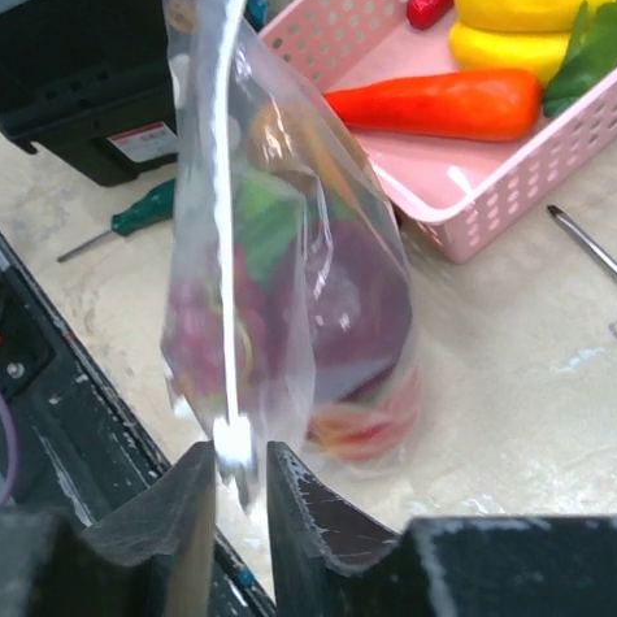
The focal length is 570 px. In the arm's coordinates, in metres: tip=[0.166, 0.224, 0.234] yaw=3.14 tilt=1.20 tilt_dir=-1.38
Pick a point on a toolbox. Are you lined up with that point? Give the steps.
Toolbox: pixel (59, 55)
Where the gripper would land if lowered straight down: (407, 512)
Error right in the picture ~ -0.164 m
Error up in the picture ~ 0.290 m
Picture right, in the arm's axes = (cos(yaw), sin(yaw)) = (cos(3.14), sin(3.14)) = (-1.000, 0.002)
Picture up, in the arm's axes = (-sin(yaw), cos(yaw)) = (-0.002, -1.000)
Move = error right * picture right + error up * picture up = -0.164 * (-1.000, 0.002) + 0.290 * (-0.002, -1.000) = (0.163, -0.290) m
New position = tip + move = (0.166, 0.224) + (0.163, -0.290) = (0.329, -0.066) m
Distance to move = sqrt(0.163**2 + (-0.290)**2) = 0.333 m
Lined up (within 0.02 m)? 0.333 >= 0.02, so no
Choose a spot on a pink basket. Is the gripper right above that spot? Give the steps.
Pink basket: pixel (517, 172)
Where the gripper would land if lowered straight down: (407, 512)
Error right in the picture ~ 0.094 m
Error up in the picture ~ 0.159 m
Picture right, in the arm's axes = (cos(yaw), sin(yaw)) = (cos(3.14), sin(3.14)) = (-1.000, 0.002)
Picture up, in the arm's axes = (-sin(yaw), cos(yaw)) = (-0.002, -1.000)
Move = error right * picture right + error up * picture up = 0.094 * (-1.000, 0.002) + 0.159 * (-0.002, -1.000) = (-0.094, -0.159) m
New position = tip + move = (0.166, 0.224) + (-0.094, -0.159) = (0.072, 0.065) m
Distance to move = sqrt((-0.094)**2 + (-0.159)**2) = 0.185 m
Lined up (within 0.02 m)? 0.185 >= 0.02, so no
